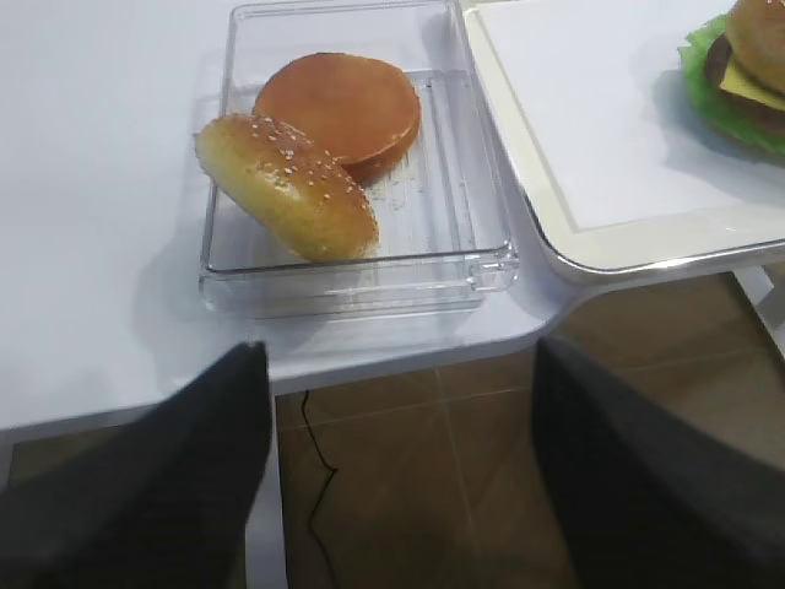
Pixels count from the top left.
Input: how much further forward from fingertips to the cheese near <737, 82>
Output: About 221 millimetres
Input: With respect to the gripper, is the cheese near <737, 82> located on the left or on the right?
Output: Right
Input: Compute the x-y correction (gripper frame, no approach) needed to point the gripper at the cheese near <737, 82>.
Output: 178 millimetres right, 45 millimetres up
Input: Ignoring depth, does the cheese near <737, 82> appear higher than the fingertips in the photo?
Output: Yes
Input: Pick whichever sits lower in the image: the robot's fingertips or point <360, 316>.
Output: The robot's fingertips
